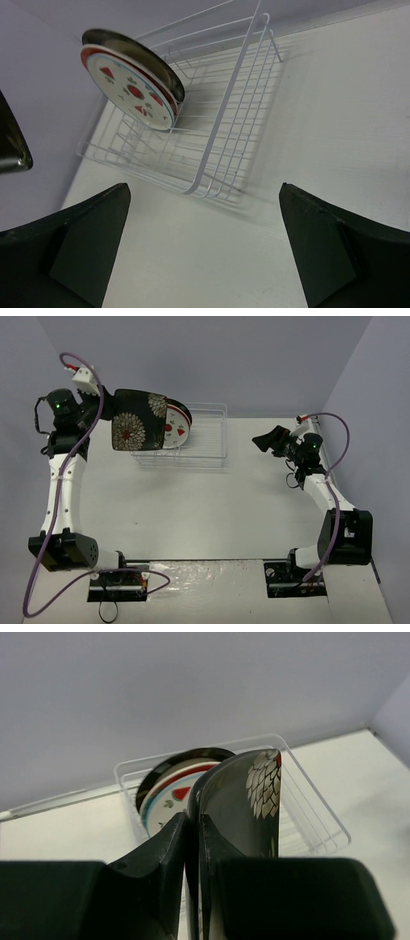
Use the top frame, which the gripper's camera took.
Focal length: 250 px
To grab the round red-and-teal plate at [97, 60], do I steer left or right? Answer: left
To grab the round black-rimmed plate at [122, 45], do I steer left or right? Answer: left
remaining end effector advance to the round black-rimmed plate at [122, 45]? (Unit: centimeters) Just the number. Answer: 32.6
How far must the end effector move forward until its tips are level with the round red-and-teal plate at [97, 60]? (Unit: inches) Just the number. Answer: 13.8
